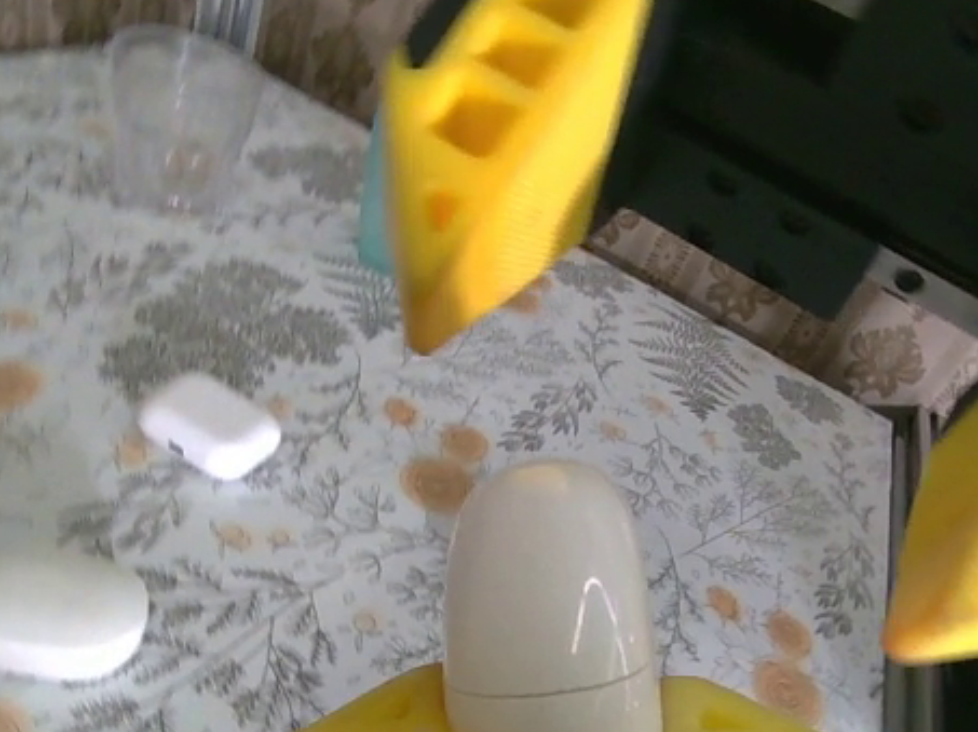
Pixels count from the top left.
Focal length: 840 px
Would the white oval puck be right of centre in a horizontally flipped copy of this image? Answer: yes
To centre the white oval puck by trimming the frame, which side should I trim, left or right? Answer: right
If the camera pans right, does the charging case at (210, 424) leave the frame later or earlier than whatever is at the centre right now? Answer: earlier
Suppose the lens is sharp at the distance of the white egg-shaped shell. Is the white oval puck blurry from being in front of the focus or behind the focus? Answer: behind the focus
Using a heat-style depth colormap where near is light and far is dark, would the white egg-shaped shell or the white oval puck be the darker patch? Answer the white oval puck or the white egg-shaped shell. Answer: the white oval puck
